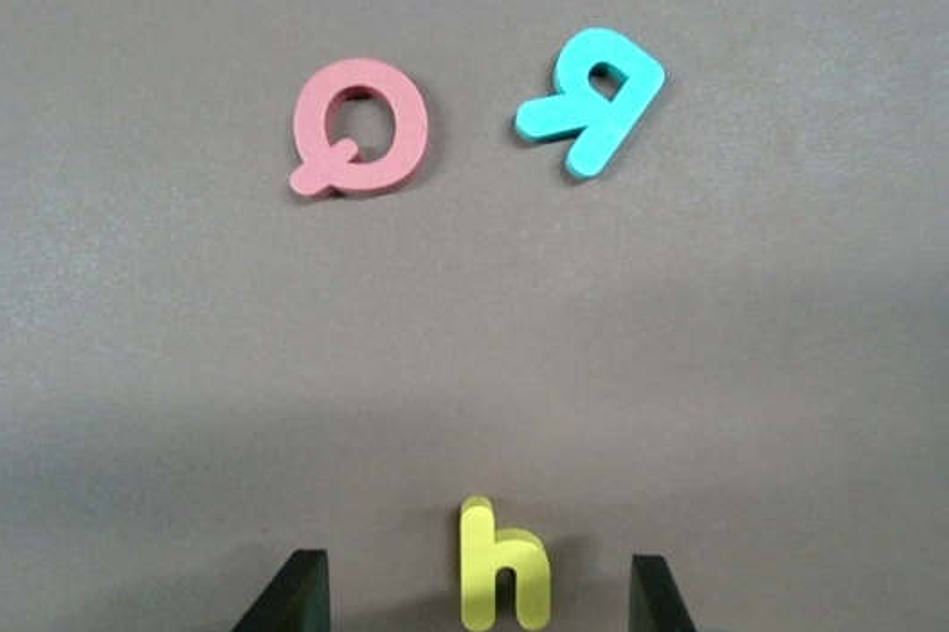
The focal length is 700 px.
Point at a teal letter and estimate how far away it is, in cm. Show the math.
Location: (578, 110)
Endpoints: (561, 138), (631, 41)
Size in the image = √((631 − 561)² + (138 − 41)²) = 120 px
Physical size ≈ 2.9 cm
Distance = focal length × physical size / size in the image = 700 × 2.9 / 120 = 16.9 cm
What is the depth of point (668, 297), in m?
0.185
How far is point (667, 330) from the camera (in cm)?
18.6
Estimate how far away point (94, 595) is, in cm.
18.0
